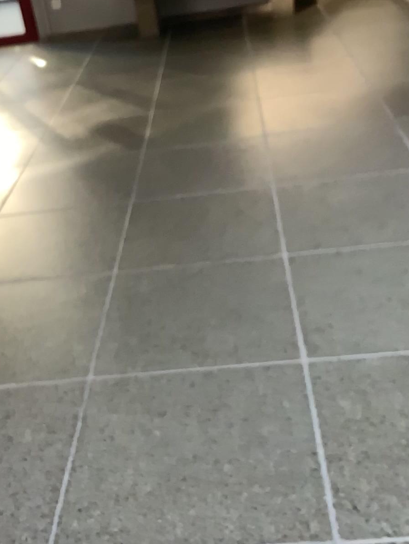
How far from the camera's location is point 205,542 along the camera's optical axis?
1785 millimetres

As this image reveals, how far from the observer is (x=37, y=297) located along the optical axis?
2.87 m

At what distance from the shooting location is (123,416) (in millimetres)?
2209

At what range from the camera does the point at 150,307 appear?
2.70 metres

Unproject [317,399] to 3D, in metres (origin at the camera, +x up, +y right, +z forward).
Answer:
(-0.37, 0.33, 2.17)

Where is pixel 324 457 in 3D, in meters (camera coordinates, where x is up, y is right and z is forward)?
(-0.48, 0.31, 1.97)

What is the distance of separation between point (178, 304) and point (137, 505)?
927mm

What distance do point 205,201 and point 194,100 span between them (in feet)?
5.06

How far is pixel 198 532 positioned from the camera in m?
1.81

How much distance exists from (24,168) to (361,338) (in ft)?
8.01

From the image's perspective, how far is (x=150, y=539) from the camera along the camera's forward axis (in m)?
1.81

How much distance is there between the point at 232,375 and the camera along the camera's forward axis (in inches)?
90.9

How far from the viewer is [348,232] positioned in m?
3.00

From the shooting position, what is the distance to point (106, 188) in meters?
3.73

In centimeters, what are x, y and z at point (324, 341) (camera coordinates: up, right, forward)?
(-22, 38, 240)

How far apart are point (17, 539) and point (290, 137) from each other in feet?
8.88
